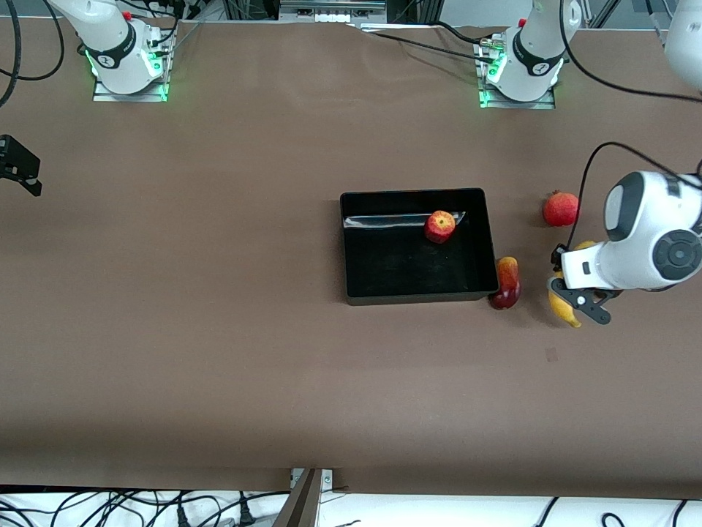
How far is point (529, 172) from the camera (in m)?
1.186
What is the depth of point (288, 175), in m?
1.189
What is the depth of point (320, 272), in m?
1.105
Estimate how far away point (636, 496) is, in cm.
95.5
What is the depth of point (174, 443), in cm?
98.7
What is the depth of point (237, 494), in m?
0.958
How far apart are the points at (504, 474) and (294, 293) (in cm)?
57.6
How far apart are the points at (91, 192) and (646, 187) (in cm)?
114.7
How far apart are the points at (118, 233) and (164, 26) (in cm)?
61.3
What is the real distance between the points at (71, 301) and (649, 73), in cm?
158.7
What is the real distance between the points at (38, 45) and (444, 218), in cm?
119.2
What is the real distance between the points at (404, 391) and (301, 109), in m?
0.742
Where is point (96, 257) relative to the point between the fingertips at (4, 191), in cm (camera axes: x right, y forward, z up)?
-8.2, 45.1, -8.6
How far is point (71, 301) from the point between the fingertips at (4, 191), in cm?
46.9
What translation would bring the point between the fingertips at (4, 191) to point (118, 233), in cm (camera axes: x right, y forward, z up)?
-3.8, 46.8, -2.9
